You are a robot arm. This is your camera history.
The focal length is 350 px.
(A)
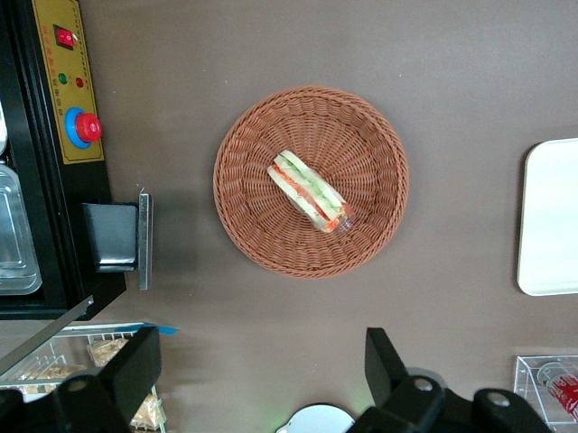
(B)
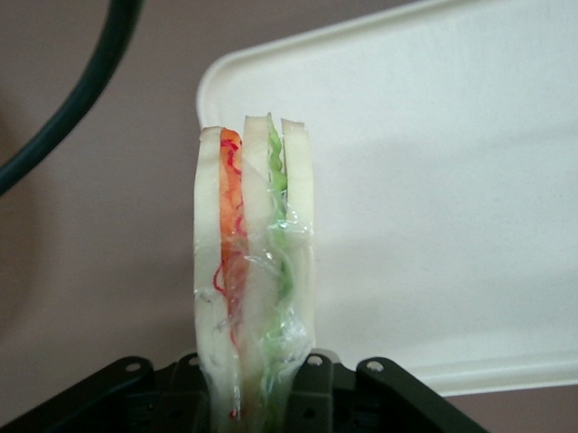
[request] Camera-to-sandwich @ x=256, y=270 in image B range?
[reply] roughly 0.124 m
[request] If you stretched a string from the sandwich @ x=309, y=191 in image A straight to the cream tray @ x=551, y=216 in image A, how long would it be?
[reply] roughly 0.413 m
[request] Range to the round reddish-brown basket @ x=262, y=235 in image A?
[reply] roughly 0.585 m
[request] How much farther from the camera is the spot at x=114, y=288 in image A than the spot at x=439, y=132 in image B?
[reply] 0.357 m
